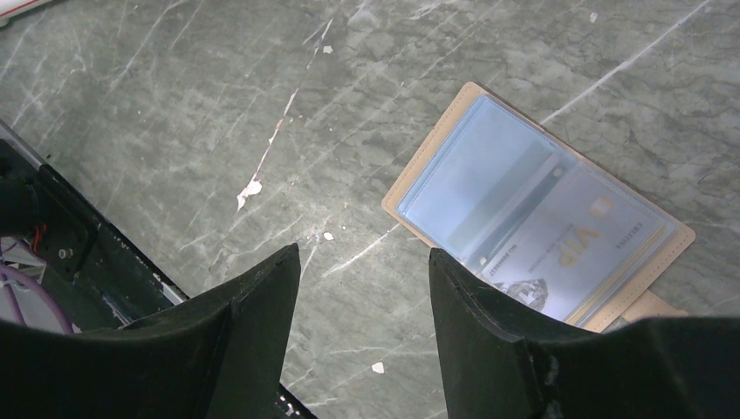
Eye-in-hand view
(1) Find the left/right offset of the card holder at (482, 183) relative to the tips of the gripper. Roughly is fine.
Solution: 7 cm to the right
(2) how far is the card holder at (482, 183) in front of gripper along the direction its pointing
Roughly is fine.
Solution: 9 cm
